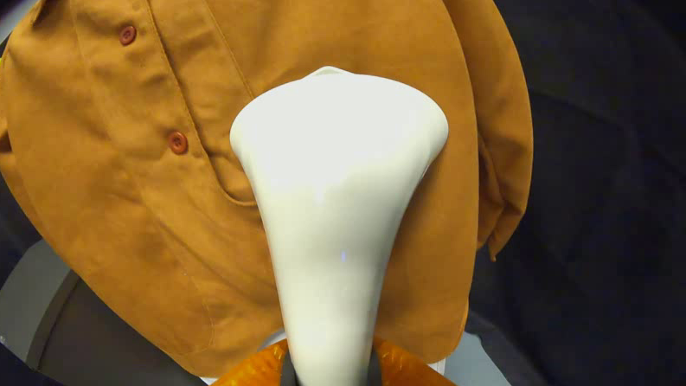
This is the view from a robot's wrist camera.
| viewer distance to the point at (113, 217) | 6.6 inches. |
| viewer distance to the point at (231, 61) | 5.1 inches. |
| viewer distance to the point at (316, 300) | 4.1 inches. |
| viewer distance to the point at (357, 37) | 5.0 inches. |
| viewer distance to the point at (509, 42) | 5.4 inches. |
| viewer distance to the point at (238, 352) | 8.9 inches. |
